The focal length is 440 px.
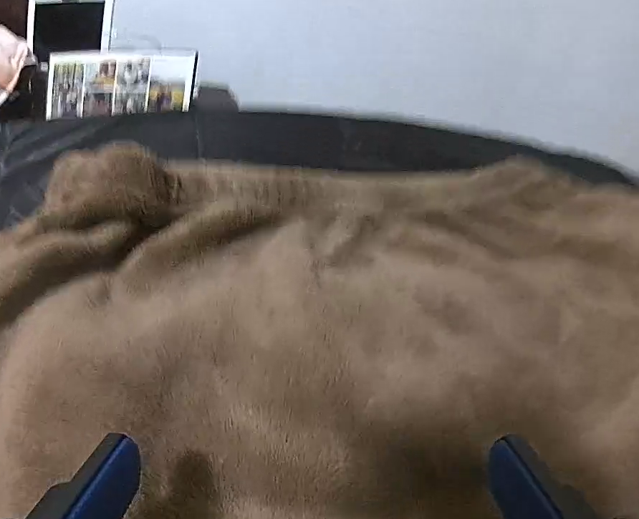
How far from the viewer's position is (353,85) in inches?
37.88

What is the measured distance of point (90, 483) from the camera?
78mm

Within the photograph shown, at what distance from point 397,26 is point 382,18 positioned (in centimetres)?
3.6

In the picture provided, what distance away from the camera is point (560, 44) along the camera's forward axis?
33.17 inches

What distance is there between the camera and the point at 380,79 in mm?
950

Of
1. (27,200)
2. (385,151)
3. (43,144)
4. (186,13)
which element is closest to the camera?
(27,200)

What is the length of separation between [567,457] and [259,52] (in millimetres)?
984

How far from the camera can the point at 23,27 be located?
0.781m

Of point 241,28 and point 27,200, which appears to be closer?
point 27,200

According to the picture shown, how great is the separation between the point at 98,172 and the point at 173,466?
146 mm

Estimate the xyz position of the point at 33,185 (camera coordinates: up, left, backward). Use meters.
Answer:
(0.063, 0.214, -0.279)

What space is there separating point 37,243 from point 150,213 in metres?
0.057

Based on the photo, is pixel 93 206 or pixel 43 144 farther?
pixel 43 144

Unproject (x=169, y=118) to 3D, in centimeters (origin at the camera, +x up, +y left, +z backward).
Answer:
(13.7, 14.0, -38.8)

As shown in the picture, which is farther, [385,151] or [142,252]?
[385,151]

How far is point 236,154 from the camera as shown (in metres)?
0.357

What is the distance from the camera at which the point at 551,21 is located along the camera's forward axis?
811mm

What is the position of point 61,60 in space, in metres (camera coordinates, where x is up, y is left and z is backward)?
(0.381, 0.464, -0.648)

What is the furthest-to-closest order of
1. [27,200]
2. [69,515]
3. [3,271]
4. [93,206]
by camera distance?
[27,200] > [93,206] > [3,271] > [69,515]

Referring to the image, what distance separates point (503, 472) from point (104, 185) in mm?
201

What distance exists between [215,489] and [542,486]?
9.0cm

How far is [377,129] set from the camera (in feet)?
1.504

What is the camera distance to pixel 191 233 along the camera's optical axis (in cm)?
19.1
